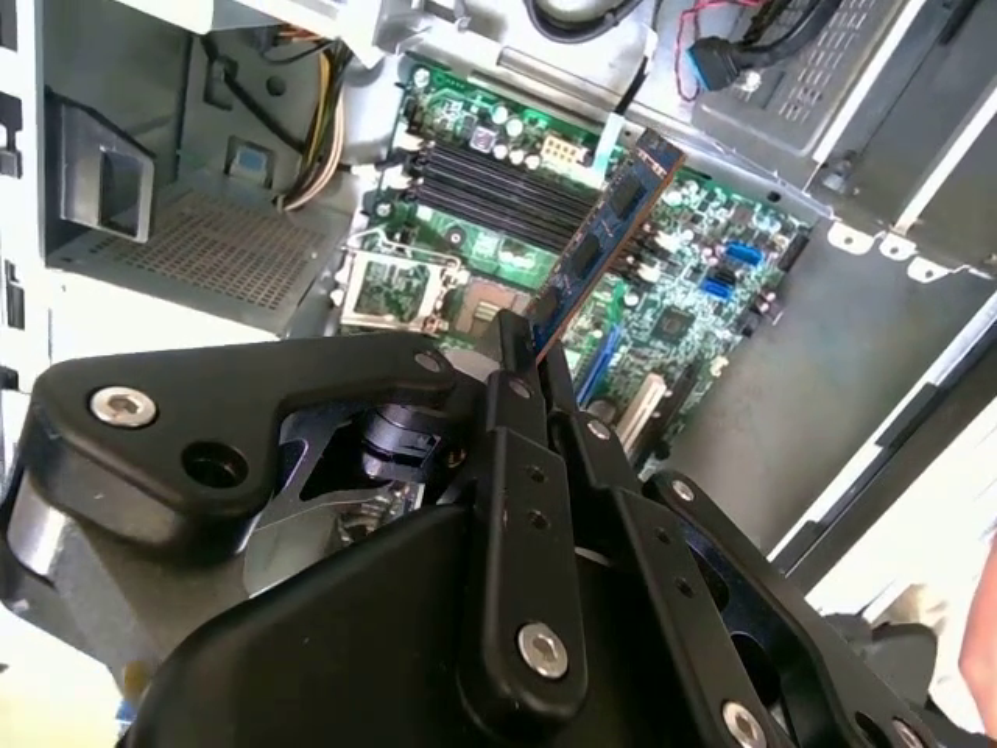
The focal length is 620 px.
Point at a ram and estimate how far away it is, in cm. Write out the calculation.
Position in the image: (616, 218)
Opposite edges: (532, 340), (667, 141)
Size in pixels = √((667 - 532)² + (340 - 141)²) = 240 px
Real size ≈ 5.1 cm
Depth = focal length · real size / size in pixels = 620 · 5.1 / 240 = 13.2 cm
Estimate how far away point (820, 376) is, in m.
0.322
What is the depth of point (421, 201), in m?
0.339
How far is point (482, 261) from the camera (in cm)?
36.4
